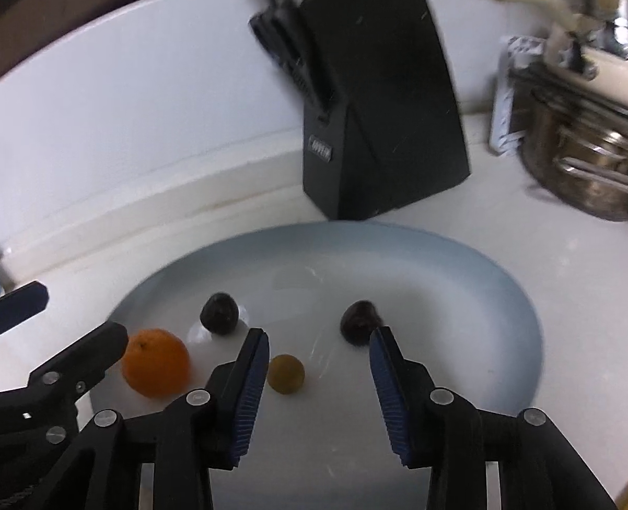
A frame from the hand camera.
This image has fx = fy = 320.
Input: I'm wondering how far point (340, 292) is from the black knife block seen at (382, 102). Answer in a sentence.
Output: The distance separating the black knife block seen at (382, 102) and point (340, 292) is roughly 5.9 inches.
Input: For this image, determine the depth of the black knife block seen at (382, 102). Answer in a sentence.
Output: The distance from the camera to the black knife block seen at (382, 102) is 8.9 inches.
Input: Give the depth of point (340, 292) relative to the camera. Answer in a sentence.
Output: Measured from the camera, point (340, 292) is 9.4 inches away.
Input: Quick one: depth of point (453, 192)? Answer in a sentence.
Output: The camera sees point (453, 192) at a depth of 12.7 inches.
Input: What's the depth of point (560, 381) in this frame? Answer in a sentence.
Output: The range from the camera to point (560, 381) is 6.1 inches.
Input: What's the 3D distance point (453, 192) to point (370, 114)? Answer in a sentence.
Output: Point (453, 192) and point (370, 114) are 5.8 inches apart.
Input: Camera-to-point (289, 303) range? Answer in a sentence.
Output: The distance from the camera to point (289, 303) is 9.3 inches.
